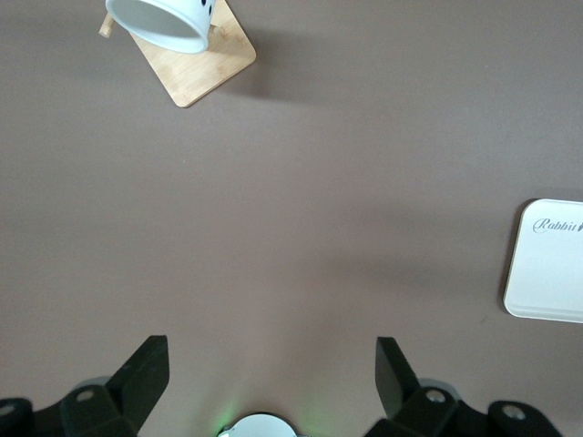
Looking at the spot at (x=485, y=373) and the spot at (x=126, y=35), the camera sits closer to the spot at (x=126, y=35).
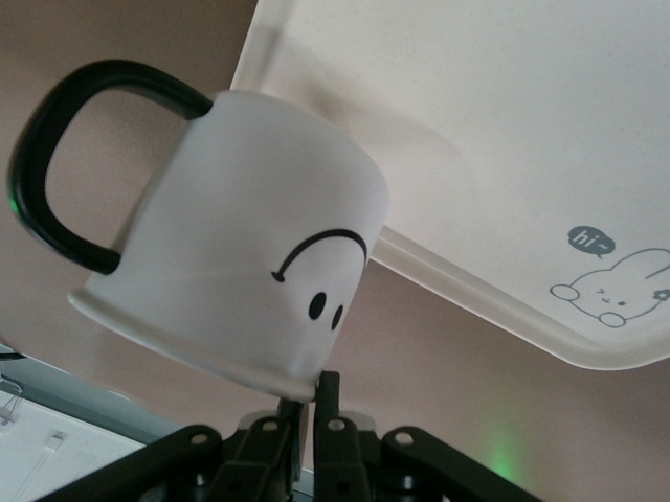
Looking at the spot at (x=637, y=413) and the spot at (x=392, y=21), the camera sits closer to the spot at (x=392, y=21).
